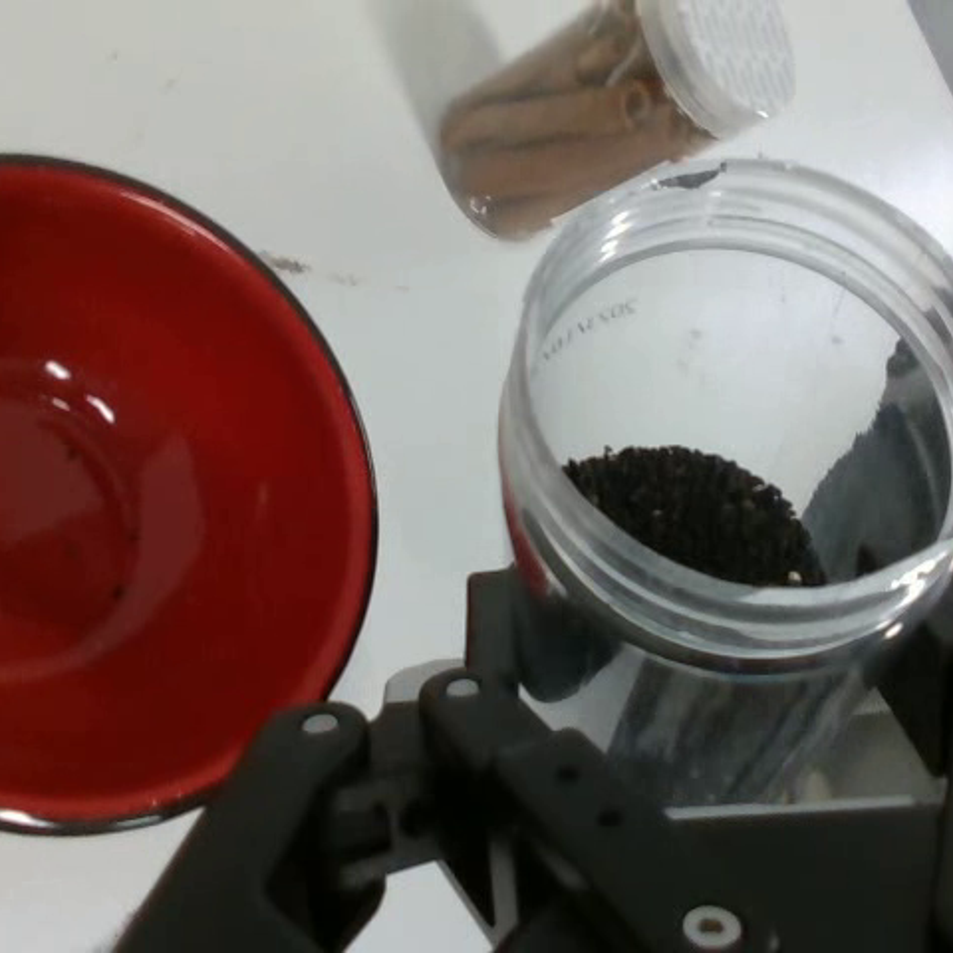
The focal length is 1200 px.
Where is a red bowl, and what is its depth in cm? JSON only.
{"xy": [60, 499], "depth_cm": 32.2}
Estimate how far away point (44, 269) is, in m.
0.300
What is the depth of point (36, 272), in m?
0.300
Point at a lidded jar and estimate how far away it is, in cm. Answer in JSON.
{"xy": [558, 137], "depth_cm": 42.2}
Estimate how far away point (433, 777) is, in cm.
14.0
